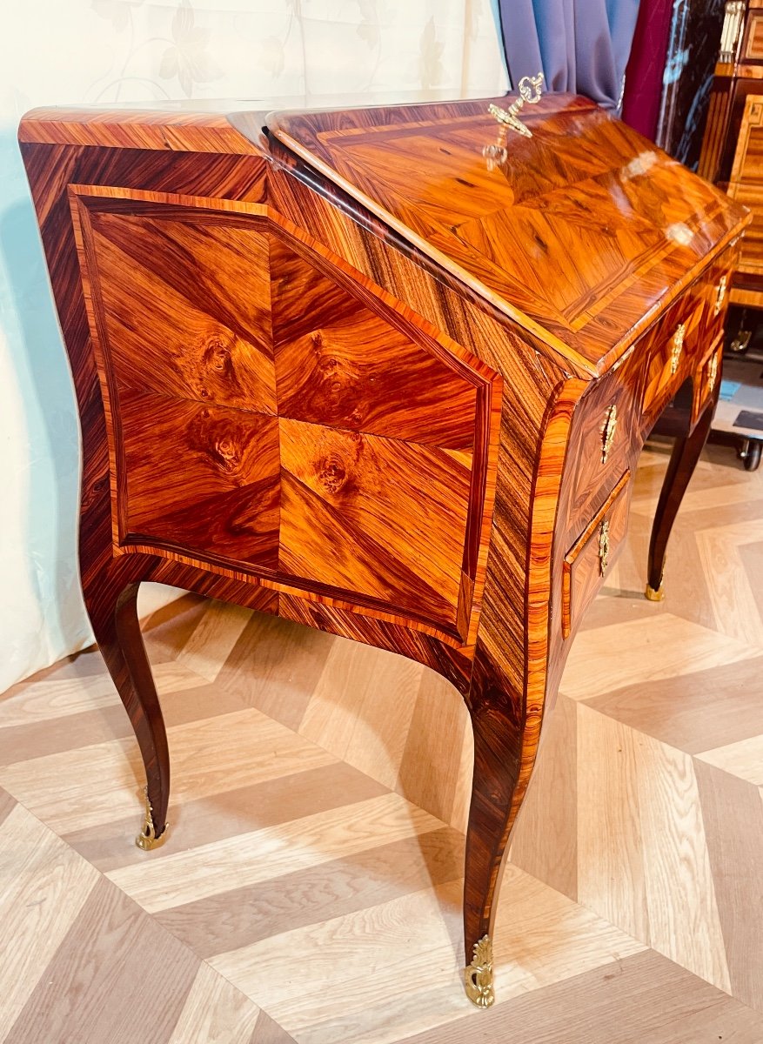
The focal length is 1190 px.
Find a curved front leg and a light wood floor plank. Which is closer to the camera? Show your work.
Curved front leg: at (489, 814), depth ~ 136.5 cm
Light wood floor plank: at (271, 853), depth ~ 171.5 cm
Compare the depths: 136.5 < 171.5
Closer: curved front leg
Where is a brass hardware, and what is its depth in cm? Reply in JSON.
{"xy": [480, 974], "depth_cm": 149.0}
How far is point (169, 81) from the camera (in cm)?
186.4
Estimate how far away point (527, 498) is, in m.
1.181
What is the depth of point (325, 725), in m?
1.991
